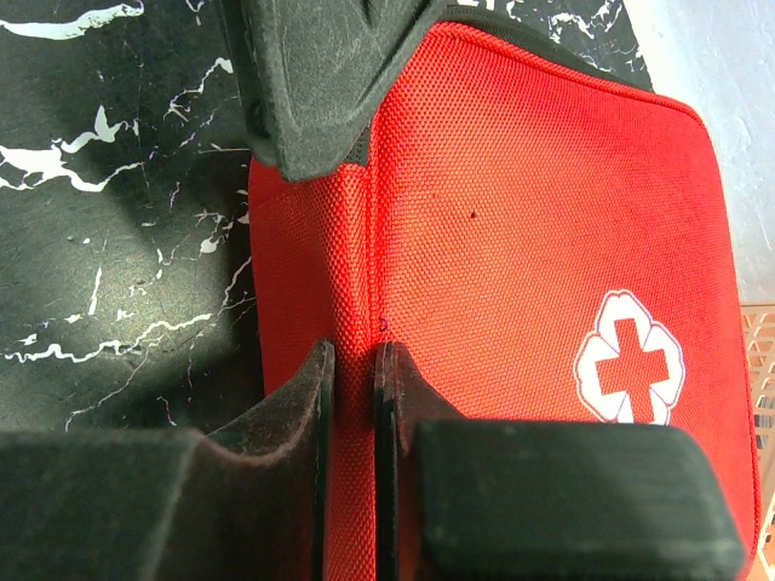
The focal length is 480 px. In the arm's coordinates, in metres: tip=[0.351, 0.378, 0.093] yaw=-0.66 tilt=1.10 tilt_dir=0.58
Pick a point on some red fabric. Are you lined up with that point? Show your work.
Red fabric: at (528, 188)
Going straight down, the gripper lands at: (276, 350)
Error right in the picture ≈ 0.061 m
Error up in the picture ≈ 0.059 m
Picture right, in the arm's axes = (cos(yaw), sin(yaw)) = (cos(-0.66), sin(-0.66)) = (0.790, -0.613)
Picture up, in the arm's axes = (-sin(yaw), cos(yaw)) = (0.613, 0.790)
Move = error right · picture right + error up · picture up = 0.061 · (0.790, -0.613) + 0.059 · (0.613, 0.790) = (0.084, 0.009) m
New position = tip + move = (0.351, 0.378) + (0.084, 0.009) = (0.435, 0.387) m
Distance to move = √(0.084² + 0.009²) = 0.084 m
Lined up (within 0.02 m)? 0.084 ≥ 0.02, so no
